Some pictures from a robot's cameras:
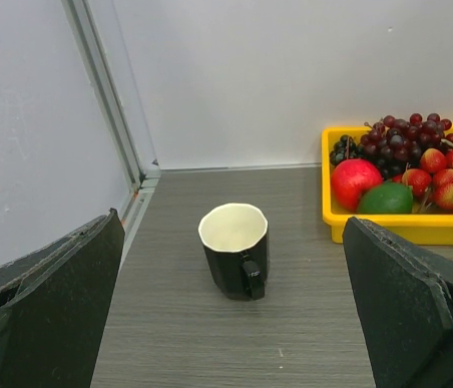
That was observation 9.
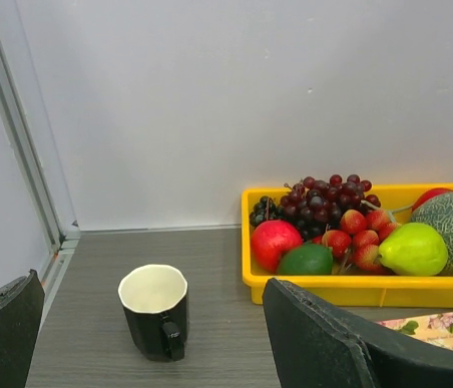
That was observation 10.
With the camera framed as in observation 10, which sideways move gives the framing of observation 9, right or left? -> left
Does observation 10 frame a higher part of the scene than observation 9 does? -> yes
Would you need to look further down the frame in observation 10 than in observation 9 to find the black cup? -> yes
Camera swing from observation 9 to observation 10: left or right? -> right
